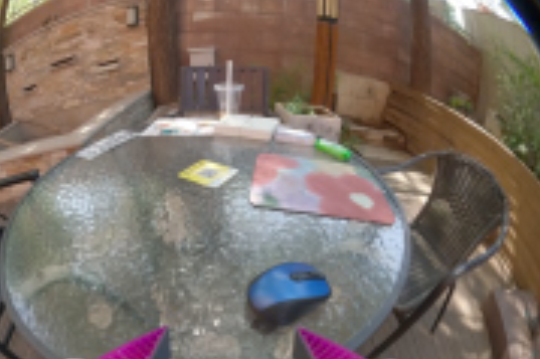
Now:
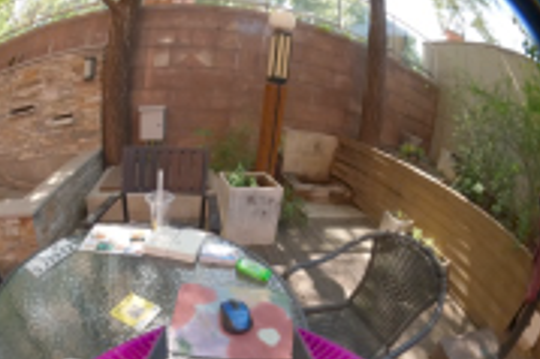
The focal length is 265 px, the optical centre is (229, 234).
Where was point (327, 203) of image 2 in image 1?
[381, 146]
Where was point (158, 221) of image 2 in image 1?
[227, 109]
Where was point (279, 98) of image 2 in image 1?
[331, 36]
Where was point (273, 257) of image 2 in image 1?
hidden
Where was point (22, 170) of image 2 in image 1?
[67, 117]
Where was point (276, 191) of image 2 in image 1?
[334, 121]
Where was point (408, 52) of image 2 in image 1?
[448, 15]
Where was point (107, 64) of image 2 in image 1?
[151, 11]
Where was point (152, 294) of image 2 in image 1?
[226, 160]
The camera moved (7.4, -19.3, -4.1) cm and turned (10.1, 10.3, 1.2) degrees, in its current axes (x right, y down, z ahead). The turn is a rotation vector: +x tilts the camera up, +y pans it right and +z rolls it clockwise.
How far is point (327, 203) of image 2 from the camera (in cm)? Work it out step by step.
Match in image 1: (381, 146)
Lens distortion: too large to triangulate
Depth by eye ≈ 321.6 cm
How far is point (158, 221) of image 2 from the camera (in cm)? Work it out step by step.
Match in image 1: (227, 109)
Lens distortion: too large to triangulate
Depth by eye ≈ 81.0 cm
